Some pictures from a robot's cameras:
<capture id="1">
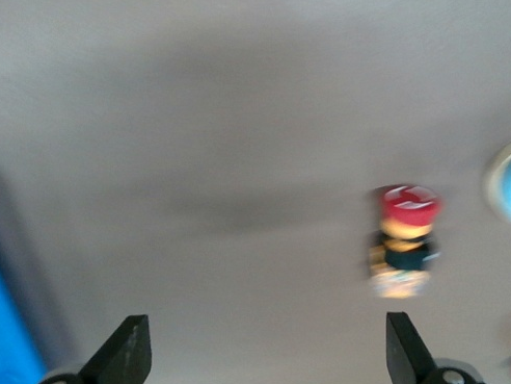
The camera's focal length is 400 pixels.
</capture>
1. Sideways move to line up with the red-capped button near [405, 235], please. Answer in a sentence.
The horizontal offset in the image from the tool tip to the red-capped button near [405, 235] is 87 mm to the right.
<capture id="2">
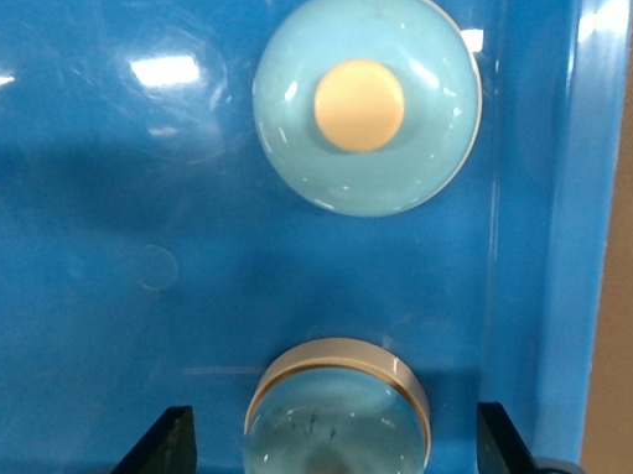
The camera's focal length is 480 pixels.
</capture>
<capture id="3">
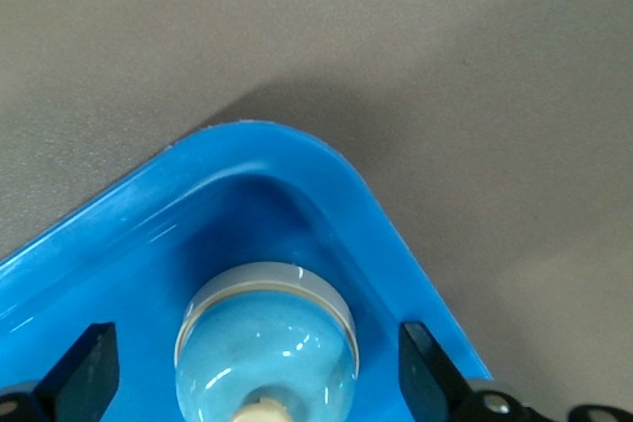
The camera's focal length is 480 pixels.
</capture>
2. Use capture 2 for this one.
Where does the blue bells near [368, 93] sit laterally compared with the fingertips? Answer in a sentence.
The TCP must translate sideways to align with the blue bells near [368, 93], by 11 mm to the right.
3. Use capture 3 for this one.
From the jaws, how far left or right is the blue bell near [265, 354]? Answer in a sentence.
The side offset from the fingertips to the blue bell near [265, 354] works out to 3 mm to the right.
